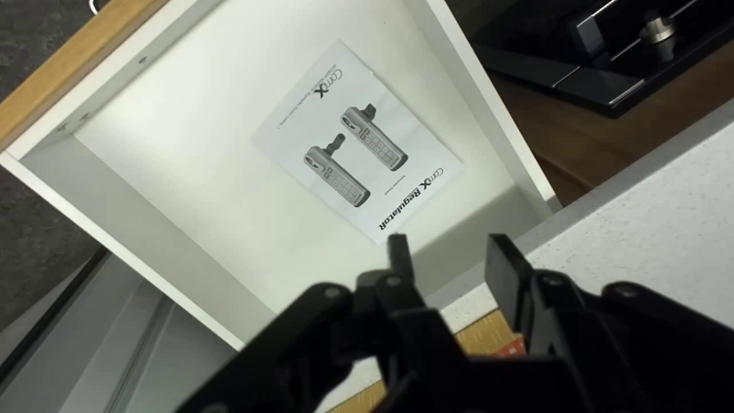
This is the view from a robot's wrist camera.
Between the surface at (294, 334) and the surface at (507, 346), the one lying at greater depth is the surface at (507, 346).
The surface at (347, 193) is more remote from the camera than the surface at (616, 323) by 16 in.
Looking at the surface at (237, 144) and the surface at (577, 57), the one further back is the surface at (577, 57).
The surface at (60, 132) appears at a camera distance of 16 in.
